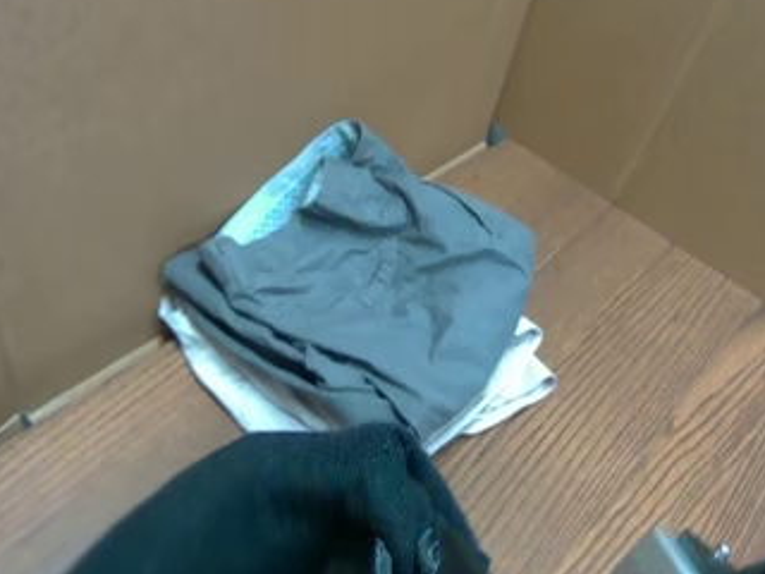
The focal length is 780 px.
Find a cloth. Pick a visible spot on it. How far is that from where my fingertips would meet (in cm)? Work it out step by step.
Where the fingertips would meet: pixel (401, 557), depth ≈ 9.5 cm
Cloth: pixel (355, 288), depth ≈ 69.1 cm
Ahead = object depth − fingertip depth = 69.1 − 9.5 = 59.6 cm
Right of the fingertips ≈ -4.7 cm
Down from the fingertips ≈ -2.8 cm
Distance = √(ahead² + right² + down²) = √(59.6² + (-4.7)² + (-2.8)²) = 59.9 cm
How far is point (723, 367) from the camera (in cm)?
81.9
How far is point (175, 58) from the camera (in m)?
0.538
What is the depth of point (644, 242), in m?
0.941
